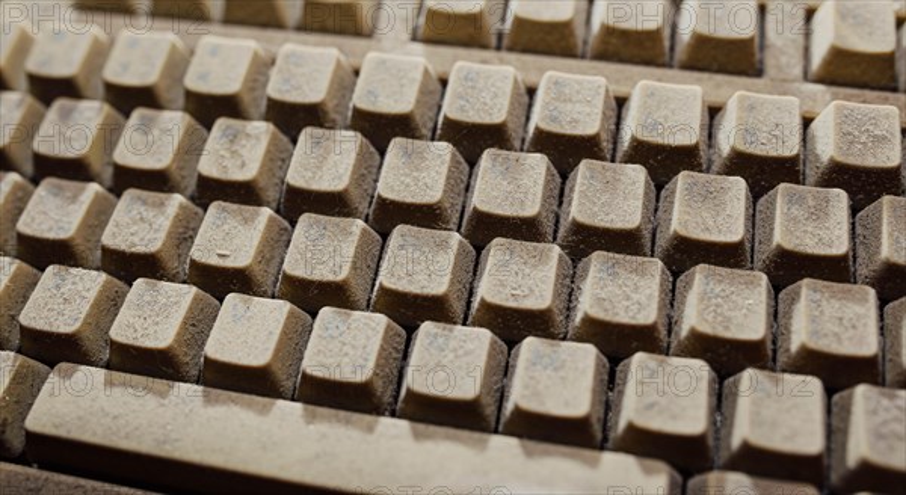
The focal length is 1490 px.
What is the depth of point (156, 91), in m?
0.273
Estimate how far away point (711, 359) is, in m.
0.237
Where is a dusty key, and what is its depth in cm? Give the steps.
Position in the image: (773, 426)
Opposite edges: (734, 376), (820, 483)
Size in the image = √((820 - 734)² + (483 - 376)²) = 137 px
Actual size ≈ 2.1 cm
Distance from the camera = focal length · actual size / size in the image = 1490 · 2.1 / 137 = 22.8 cm
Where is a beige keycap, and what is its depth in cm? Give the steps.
Position in the image: (665, 409)
Opposite edges: (630, 358), (704, 470)
Size in the image = √((704 - 630)² + (470 - 358)²) = 134 px
Actual size ≈ 2.1 cm
Distance from the camera = focal length · actual size / size in the image = 1490 · 2.1 / 134 = 23.4 cm
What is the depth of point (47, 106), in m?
0.280
